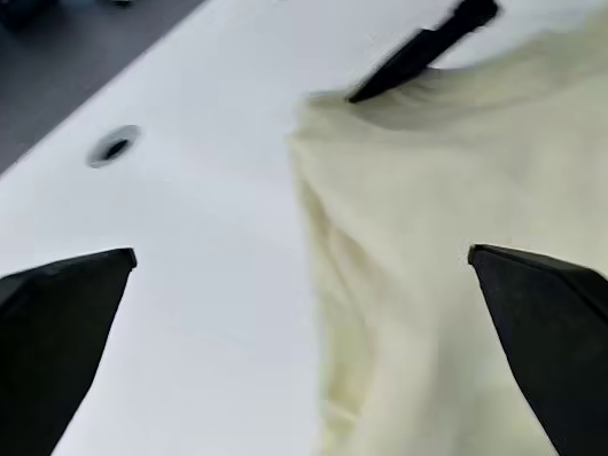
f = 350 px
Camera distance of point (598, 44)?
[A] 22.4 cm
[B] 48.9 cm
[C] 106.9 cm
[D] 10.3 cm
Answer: A
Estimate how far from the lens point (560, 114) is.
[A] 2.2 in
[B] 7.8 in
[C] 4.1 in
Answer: B
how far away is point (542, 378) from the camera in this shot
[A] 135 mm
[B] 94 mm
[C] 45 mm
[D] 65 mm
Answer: D
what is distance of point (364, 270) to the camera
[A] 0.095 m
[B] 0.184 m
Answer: B
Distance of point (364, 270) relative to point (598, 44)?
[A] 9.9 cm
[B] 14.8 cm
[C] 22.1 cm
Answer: C
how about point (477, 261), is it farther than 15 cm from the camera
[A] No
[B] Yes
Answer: A
